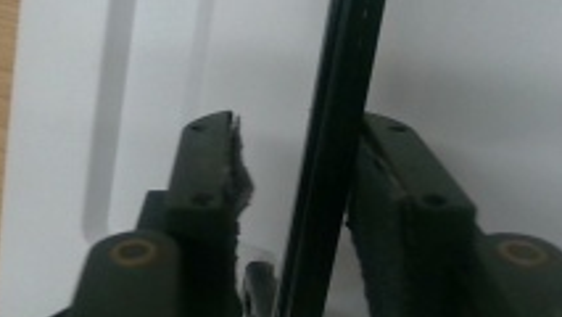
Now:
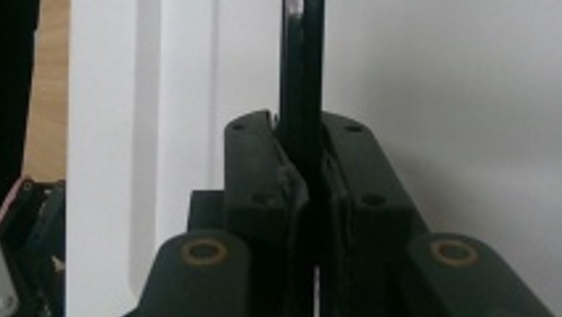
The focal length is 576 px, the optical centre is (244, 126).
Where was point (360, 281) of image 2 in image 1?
on the gripper
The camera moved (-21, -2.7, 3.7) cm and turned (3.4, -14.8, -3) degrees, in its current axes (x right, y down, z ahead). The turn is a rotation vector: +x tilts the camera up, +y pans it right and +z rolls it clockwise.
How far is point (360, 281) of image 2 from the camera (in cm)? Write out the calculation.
Same point in image 1: it moves with the camera, so can't triangulate
Depth by eye ≈ 7.9 cm
